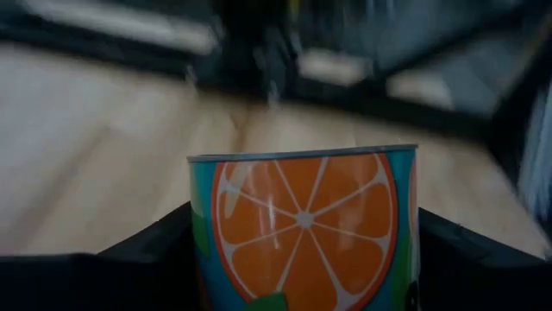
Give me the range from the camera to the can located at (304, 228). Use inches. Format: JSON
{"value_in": 2.2}
